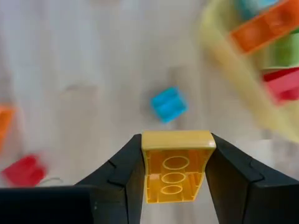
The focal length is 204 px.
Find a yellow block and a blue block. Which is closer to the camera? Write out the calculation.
Yellow block: at (175, 163), depth: about 9.5 cm
Blue block: at (169, 103), depth: about 23.3 cm
Depths: 9.5 < 23.3
Closer: yellow block
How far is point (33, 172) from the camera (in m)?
0.216
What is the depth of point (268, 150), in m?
0.280
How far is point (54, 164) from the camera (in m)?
0.237
